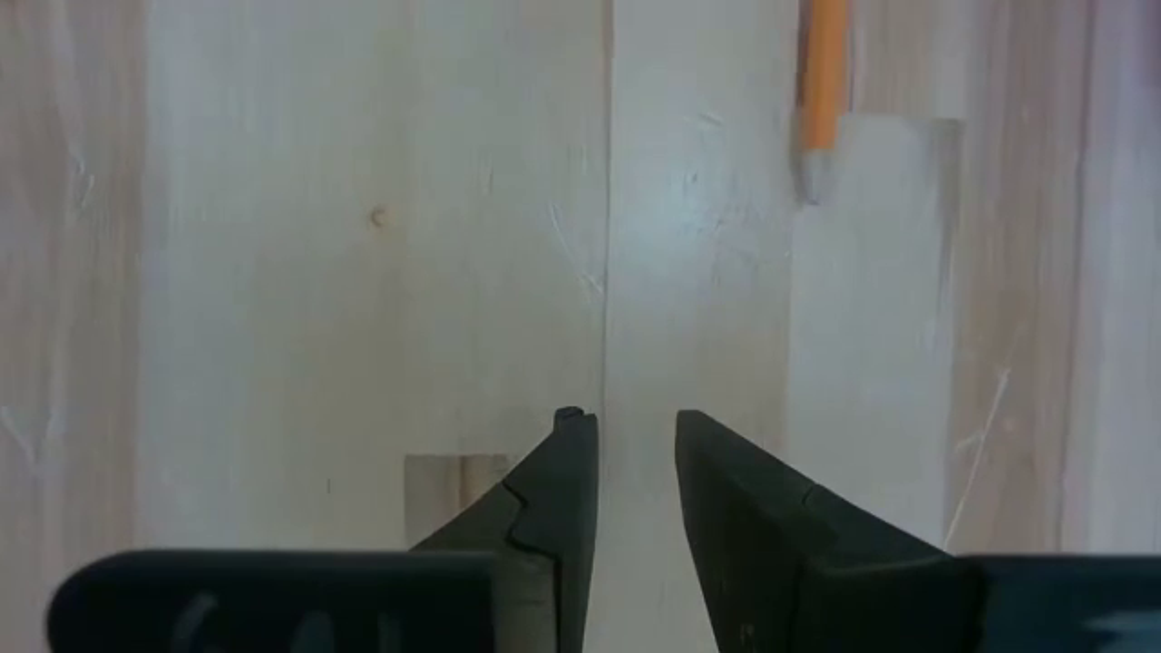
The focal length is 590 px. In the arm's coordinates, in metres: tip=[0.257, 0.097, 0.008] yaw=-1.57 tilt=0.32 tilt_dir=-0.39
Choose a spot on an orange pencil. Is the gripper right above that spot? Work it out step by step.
Orange pencil: at (824, 80)
Spot straight below the gripper: (616, 406)
Offset right in the picture ≈ 0.049 m
Offset up in the picture ≈ 0.075 m
Picture right, in the arm's axes = (cos(yaw), sin(yaw)) = (cos(-1.57), sin(-1.57)) = (0.001, -1.000)
Picture up, in the arm's axes = (-sin(yaw), cos(yaw)) = (1.000, 0.001)
Move = offset right × picture right + offset up × picture up = 0.049 × (0.001, -1.000) + 0.075 × (1.000, 0.001) = (0.075, -0.049) m
Target = tip + move = (0.257, 0.097) + (0.075, -0.049) = (0.332, 0.048) m
Length of the move = √(0.075² + (-0.049)²) = 0.090 m
Lined up (within 0.02 m)? 0.090 ≥ 0.02, so no
